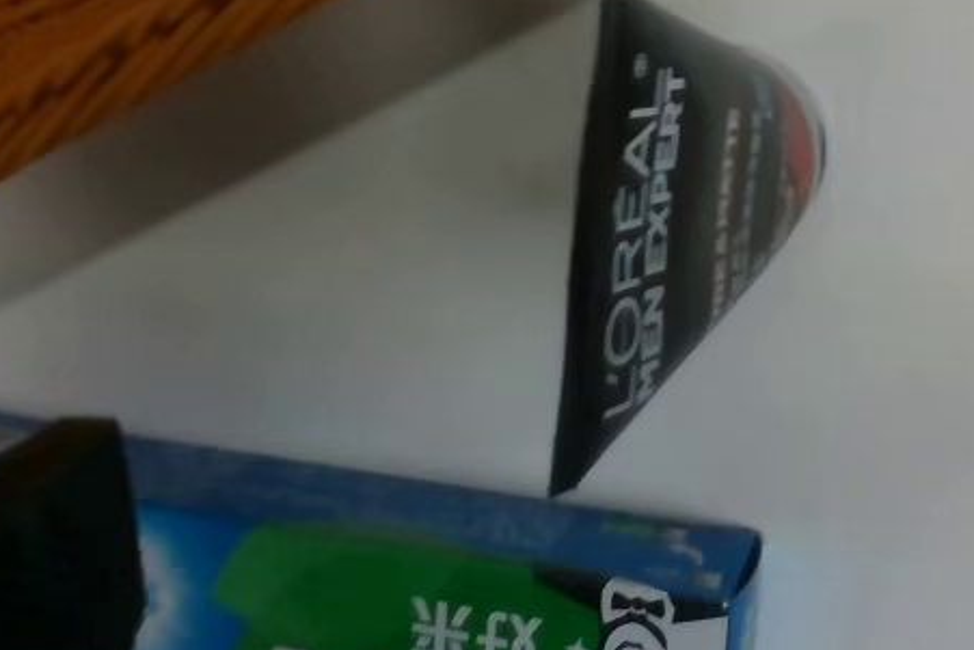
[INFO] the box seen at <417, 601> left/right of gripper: left
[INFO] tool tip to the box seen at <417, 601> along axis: 14.5 centimeters
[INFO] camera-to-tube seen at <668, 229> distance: 21.0 centimeters
